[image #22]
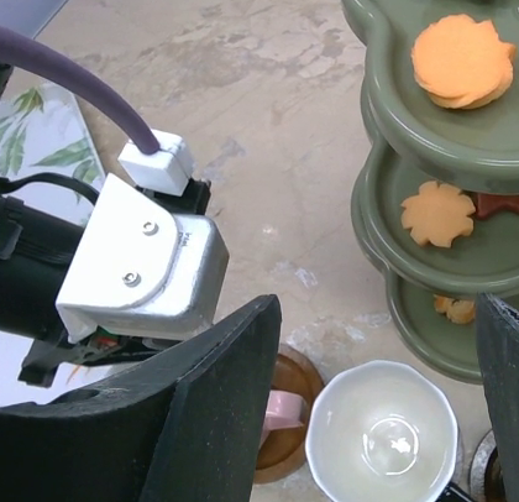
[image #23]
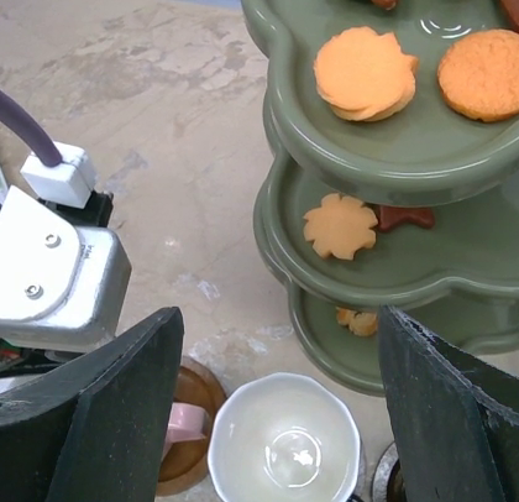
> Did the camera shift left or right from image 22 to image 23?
right
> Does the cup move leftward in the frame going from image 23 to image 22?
no
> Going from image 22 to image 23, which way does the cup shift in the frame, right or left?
left
